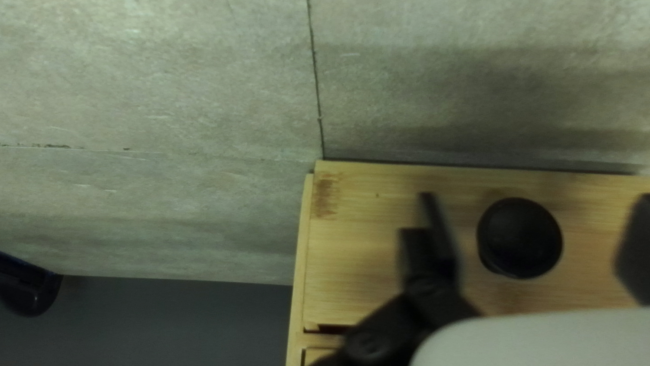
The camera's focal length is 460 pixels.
The z-distance from the camera to the knob near column 520, row 237 is nineteen centimetres.
The point at column 266, row 84 is farther from the camera than the point at column 612, row 240 by four centimetres.
The range from the camera to the point at column 316, row 258 is twenty centimetres.
Taking depth into account, the point at column 612, row 240 and the knob near column 520, row 237 are five centimetres apart.
The nearer to the camera, of the point at column 414, row 210 and the point at column 236, row 298, is the point at column 414, row 210.
The z-distance from the camera to the point at column 611, row 210 is fourteen centimetres.
The distance from the camera to the point at column 30, row 302 is forty-eight centimetres.
